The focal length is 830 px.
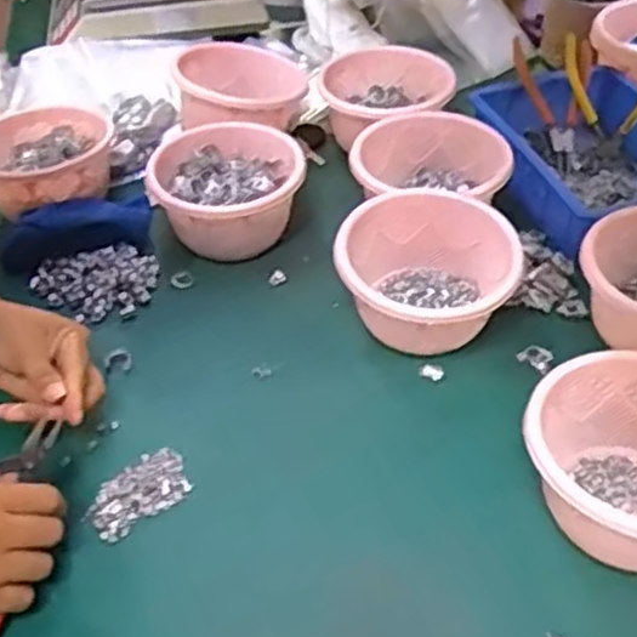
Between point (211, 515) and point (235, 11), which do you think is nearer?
point (211, 515)

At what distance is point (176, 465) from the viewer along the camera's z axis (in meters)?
0.648

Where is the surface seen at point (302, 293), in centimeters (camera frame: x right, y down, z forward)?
(-1.5, -2.4, 78.1)

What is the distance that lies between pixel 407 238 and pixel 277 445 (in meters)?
0.235

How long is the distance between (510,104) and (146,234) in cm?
42.7

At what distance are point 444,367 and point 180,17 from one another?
2.040 feet

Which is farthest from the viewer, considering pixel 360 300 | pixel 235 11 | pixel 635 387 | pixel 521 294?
pixel 235 11

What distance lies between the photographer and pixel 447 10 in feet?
3.507

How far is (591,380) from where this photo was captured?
609 mm

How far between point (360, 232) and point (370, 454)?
8.45 inches

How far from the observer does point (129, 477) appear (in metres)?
0.638

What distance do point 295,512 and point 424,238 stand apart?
0.285 metres

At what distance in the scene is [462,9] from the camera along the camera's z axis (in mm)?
1078

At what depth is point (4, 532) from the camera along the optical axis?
528 mm

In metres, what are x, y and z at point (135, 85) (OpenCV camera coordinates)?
(-0.228, -0.290, 1.011)

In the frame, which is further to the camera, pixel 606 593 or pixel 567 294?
pixel 567 294

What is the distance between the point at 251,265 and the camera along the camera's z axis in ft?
2.697

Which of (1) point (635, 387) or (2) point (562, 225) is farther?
(2) point (562, 225)

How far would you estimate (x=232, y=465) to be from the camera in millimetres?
645

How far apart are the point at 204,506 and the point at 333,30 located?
0.694 meters

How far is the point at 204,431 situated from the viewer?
26.34 inches

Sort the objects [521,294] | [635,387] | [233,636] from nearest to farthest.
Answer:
[233,636], [635,387], [521,294]

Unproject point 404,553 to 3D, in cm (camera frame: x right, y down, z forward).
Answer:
(5.9, 16.2, 58.9)
